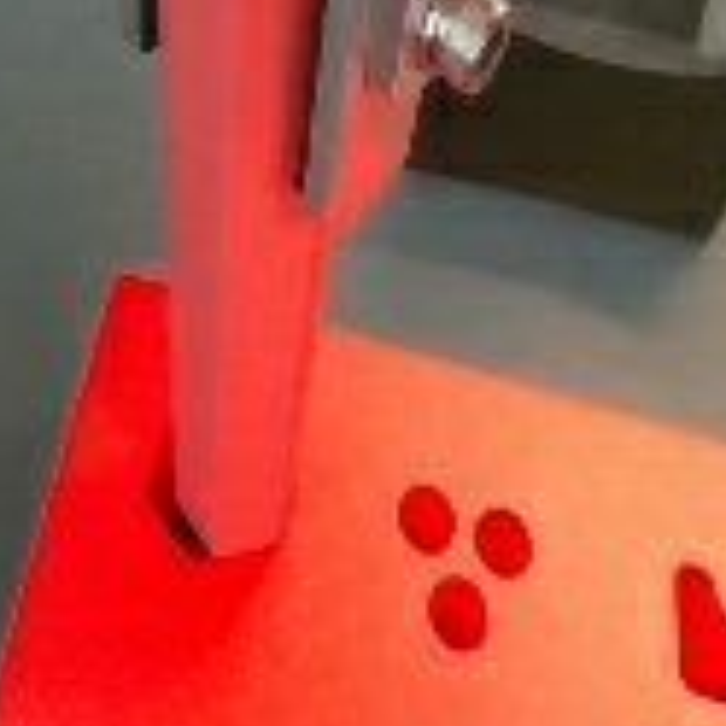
From this vantage point, how far off is the spot at (529,646)? Measure in centimetres. Leave out the unit. 24.2
Q: distance between the spot at (529,646) and the spot at (32,155)? Measure in centimetres. Leave out the unit. 22.5
How far does the camera sit from the spot at (43,459)? Measure in centimetres. Leave out the unit. 29.1
So which is further, the spot at (570,360) or the spot at (354,524)? spot at (570,360)
Which of the spot at (360,488) and the spot at (32,155) is at the front, depth-wise? spot at (360,488)
Depth reading at the spot at (377,500)? Measure in centimetres. Leave out the unit. 25.1
